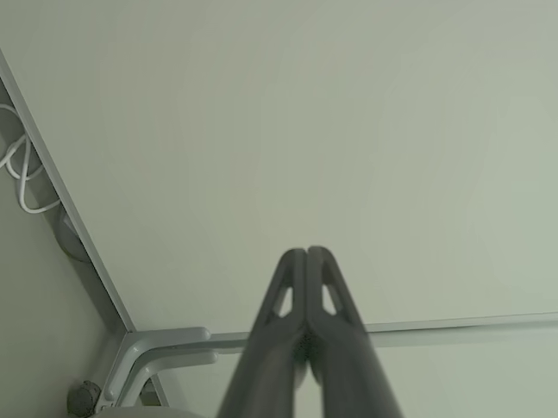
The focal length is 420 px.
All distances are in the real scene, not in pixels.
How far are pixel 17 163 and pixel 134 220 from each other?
21.8 centimetres

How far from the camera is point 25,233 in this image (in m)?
0.779

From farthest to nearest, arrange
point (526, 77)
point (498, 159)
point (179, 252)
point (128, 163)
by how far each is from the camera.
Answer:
point (179, 252) > point (128, 163) > point (498, 159) > point (526, 77)

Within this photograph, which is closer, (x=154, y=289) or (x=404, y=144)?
(x=404, y=144)

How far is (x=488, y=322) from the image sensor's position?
0.865m

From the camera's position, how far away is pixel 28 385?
73.5cm

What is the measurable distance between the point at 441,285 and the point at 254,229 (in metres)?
0.395

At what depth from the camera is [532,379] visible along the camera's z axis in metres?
0.921

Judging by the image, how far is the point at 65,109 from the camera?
0.697 meters

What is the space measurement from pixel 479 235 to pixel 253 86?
0.486 meters

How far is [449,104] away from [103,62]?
1.724 ft

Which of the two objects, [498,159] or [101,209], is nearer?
[498,159]

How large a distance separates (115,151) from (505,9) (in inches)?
24.86

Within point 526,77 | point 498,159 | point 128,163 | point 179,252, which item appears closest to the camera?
point 526,77

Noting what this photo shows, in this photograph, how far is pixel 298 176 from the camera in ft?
2.374

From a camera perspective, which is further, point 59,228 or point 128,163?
point 59,228

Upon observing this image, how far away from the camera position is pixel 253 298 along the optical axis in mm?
884

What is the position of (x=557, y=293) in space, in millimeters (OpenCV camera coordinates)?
(578, 175, 809)

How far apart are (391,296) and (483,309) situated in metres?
0.204

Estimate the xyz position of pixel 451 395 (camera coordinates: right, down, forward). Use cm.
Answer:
(42.6, 46.0, 97.6)

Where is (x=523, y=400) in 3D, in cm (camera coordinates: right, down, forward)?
(60.7, 47.7, 96.2)

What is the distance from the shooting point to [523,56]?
588 mm

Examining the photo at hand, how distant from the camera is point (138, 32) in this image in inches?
24.63
